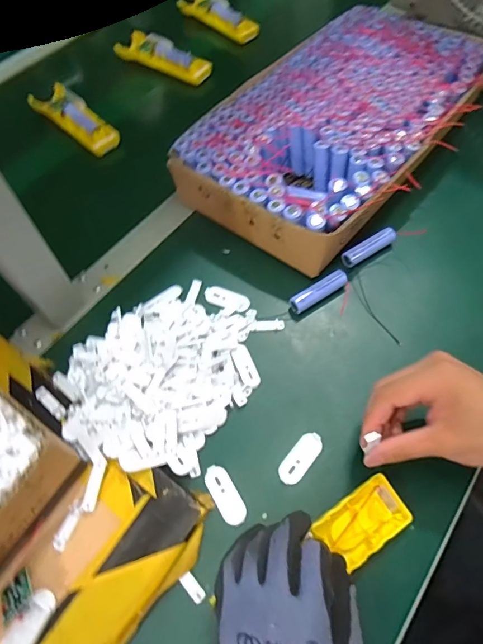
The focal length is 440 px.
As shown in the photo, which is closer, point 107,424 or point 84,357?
point 107,424

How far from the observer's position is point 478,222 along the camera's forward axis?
528mm

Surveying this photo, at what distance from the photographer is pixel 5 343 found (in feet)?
1.477

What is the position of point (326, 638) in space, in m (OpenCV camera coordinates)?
(0.051, 0.190, 0.263)

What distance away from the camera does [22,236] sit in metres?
0.370

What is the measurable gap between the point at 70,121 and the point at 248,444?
0.527m

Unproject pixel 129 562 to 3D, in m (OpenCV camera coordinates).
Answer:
(-0.086, 0.185, 0.338)

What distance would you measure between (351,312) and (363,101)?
268 mm

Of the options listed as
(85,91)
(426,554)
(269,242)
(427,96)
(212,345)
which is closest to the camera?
(426,554)

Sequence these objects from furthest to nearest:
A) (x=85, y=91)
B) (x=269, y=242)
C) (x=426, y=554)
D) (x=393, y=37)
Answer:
(x=85, y=91)
(x=393, y=37)
(x=269, y=242)
(x=426, y=554)

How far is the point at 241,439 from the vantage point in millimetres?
397

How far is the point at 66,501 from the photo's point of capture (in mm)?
356

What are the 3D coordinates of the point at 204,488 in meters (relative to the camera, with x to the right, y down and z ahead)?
(-0.031, 0.142, 0.372)

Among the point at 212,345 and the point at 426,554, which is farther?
the point at 212,345

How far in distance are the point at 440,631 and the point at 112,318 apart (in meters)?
0.453

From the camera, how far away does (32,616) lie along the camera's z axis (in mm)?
315

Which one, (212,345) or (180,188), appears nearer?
(212,345)

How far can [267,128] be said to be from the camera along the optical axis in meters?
0.510

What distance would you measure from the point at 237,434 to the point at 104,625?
17.3 centimetres

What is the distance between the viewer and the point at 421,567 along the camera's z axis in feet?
1.126

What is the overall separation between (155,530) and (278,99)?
19.50 inches

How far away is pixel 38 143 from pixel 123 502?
0.557 metres

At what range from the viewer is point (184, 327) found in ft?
1.434
